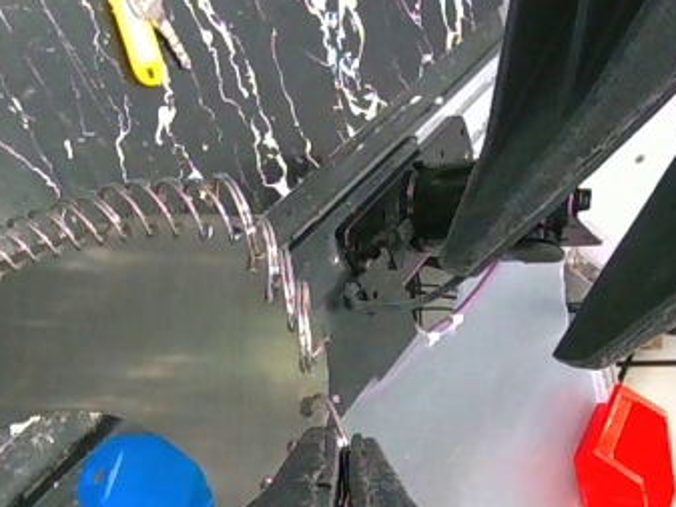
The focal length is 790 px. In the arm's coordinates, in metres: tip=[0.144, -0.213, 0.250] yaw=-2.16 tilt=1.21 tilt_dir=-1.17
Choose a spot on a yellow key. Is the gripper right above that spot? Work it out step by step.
Yellow key: pixel (137, 35)
Spot straight below the gripper: (200, 437)
Gap right in the image ≈ 0.129 m (measured in the arm's xy plane; from this camera angle, the point appears left of the landing spot)
Gap up in the image ≈ 0.178 m
Image right, in the arm's axes = (cos(yaw), sin(yaw)) = (cos(-2.16), sin(-2.16)) = (-0.556, -0.831)
Image up, in the arm's axes = (-sin(yaw), cos(yaw)) = (0.831, -0.556)
Move = gap right · image right + gap up · image up = 0.129 · (-0.556, -0.831) + 0.178 · (0.831, -0.556) = (0.076, -0.206) m
Target = tip + move = (0.144, -0.213) + (0.076, -0.206) = (0.220, -0.419) m
Distance to move = √(0.076² + (-0.206)²) = 0.220 m
Lined up (within 0.02 m)? 0.220 ≥ 0.02, so no
